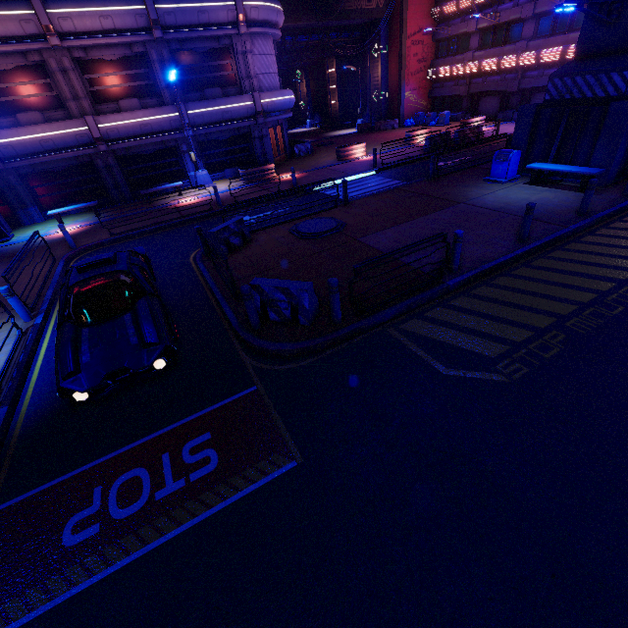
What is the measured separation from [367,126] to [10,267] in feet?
114

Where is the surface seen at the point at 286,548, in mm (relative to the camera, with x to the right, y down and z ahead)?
(-337, 2824, 3789)

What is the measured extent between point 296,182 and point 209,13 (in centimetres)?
1014

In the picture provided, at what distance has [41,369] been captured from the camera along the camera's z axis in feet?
23.9

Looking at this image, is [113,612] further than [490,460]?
No

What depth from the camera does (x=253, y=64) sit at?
66.7ft

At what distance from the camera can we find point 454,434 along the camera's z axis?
15.4 ft

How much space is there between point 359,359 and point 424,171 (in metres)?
15.8

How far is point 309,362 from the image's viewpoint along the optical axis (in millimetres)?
6352

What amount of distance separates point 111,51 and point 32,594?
2352cm

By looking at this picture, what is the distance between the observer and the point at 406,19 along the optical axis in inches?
1147

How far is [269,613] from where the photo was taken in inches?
131

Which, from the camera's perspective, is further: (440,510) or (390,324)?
(390,324)

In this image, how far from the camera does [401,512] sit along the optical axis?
3943 mm

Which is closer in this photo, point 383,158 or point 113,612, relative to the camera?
point 113,612

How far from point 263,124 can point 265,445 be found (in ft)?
76.1

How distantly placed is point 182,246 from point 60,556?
35.3 feet

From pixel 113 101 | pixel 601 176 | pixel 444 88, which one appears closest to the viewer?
pixel 601 176

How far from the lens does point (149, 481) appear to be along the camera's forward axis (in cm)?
470

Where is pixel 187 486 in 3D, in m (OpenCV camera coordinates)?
(-1.83, 2.50, 4.57)

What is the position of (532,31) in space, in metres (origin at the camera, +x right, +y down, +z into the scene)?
(17.09, -22.08, 24.58)

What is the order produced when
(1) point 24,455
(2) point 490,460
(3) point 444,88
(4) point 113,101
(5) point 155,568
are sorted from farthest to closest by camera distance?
1. (3) point 444,88
2. (4) point 113,101
3. (1) point 24,455
4. (2) point 490,460
5. (5) point 155,568

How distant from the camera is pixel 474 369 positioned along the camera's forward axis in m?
5.67
